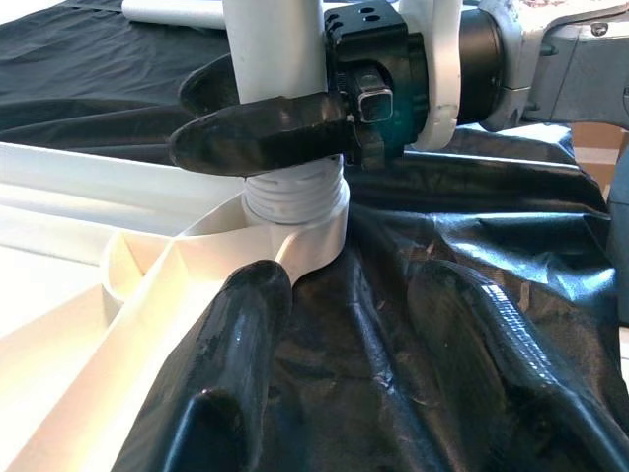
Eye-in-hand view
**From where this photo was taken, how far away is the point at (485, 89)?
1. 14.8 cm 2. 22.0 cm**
1. 14.8 cm

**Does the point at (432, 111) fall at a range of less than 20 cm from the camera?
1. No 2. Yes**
2. Yes

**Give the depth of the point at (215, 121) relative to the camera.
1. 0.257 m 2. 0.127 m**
2. 0.127 m

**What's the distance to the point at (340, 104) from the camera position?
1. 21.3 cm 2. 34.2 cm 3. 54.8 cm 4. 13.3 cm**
4. 13.3 cm

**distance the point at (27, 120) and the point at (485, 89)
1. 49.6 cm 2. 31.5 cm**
2. 31.5 cm

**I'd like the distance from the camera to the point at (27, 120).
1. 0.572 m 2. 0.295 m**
2. 0.295 m

